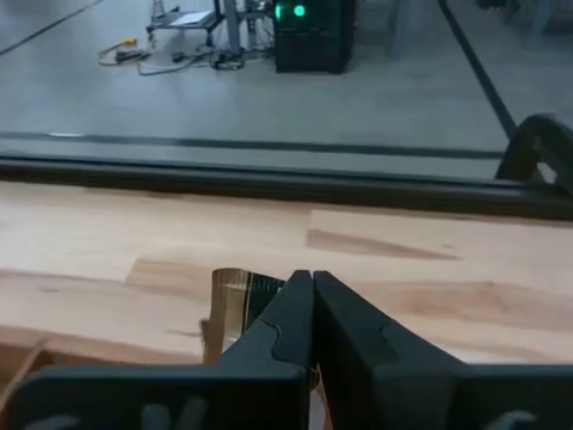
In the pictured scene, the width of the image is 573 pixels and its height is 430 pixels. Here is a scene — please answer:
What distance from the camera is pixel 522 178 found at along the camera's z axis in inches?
13.77

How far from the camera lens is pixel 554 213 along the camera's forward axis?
284 mm

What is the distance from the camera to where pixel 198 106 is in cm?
234.8

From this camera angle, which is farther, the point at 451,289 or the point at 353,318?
the point at 451,289

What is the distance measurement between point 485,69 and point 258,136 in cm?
158.9

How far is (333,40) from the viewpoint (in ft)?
8.35

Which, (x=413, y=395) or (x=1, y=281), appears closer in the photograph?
(x=413, y=395)

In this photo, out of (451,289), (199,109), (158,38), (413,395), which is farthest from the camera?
(158,38)

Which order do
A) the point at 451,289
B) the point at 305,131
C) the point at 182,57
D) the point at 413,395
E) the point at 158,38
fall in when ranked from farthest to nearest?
the point at 158,38, the point at 182,57, the point at 305,131, the point at 451,289, the point at 413,395

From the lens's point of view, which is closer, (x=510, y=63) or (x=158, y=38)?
(x=510, y=63)

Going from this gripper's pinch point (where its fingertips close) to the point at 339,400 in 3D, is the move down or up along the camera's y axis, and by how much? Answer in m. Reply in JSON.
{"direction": "down", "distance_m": 0.018}

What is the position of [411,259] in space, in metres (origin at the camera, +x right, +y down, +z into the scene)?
(0.085, 0.030, 0.266)

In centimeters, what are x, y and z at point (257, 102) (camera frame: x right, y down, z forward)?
(-17.8, -68.1, 234.1)

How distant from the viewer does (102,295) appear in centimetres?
25.0

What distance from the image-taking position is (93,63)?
2.94m

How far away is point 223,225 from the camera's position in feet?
0.97

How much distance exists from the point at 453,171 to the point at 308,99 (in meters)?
0.98

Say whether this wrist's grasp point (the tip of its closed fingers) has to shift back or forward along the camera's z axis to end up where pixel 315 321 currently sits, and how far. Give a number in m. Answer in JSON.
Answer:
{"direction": "back", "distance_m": 0.023}

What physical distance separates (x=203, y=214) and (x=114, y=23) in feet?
13.40

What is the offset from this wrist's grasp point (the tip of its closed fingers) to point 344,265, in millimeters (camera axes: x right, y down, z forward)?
(32, 15, 155)

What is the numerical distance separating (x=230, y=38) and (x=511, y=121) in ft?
6.58

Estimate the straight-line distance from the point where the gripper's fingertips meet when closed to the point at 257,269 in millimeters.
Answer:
158

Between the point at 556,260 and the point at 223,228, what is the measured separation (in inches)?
9.06

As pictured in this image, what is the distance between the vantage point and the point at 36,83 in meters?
2.73

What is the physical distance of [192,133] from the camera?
2.11m

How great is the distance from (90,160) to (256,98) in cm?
213.6

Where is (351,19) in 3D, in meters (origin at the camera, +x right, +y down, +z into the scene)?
(0.438, -1.320, 2.631)
